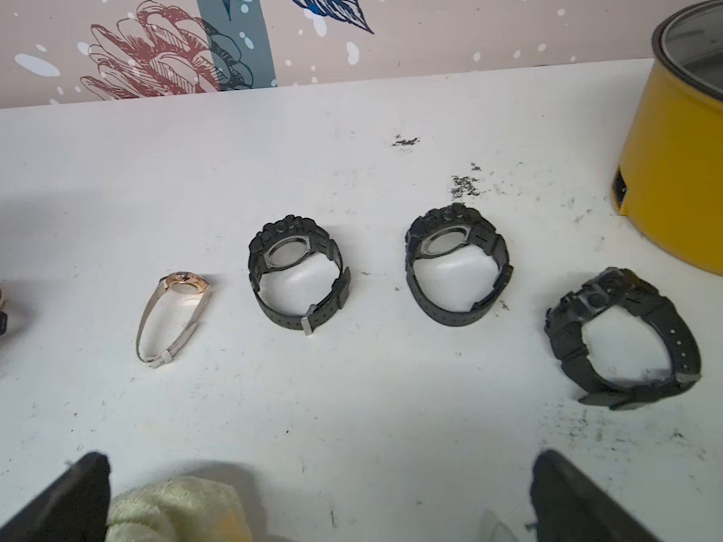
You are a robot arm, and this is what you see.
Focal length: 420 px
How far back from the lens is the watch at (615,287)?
around 0.245 metres
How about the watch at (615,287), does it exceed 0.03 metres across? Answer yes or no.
yes
